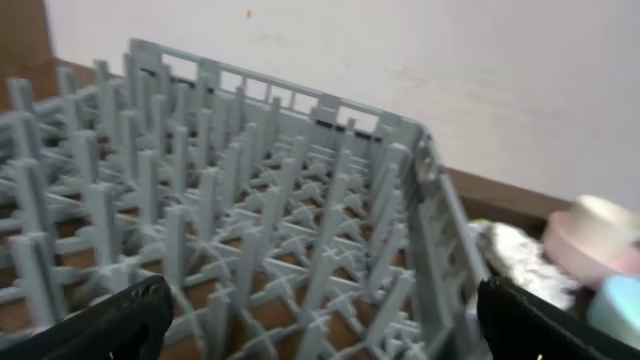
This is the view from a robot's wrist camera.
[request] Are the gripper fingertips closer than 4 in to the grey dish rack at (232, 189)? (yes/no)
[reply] no
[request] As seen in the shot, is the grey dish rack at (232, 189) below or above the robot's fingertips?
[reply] above
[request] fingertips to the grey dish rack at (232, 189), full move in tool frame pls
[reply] left 3.6 in, down 3.2 in, forward 8.8 in
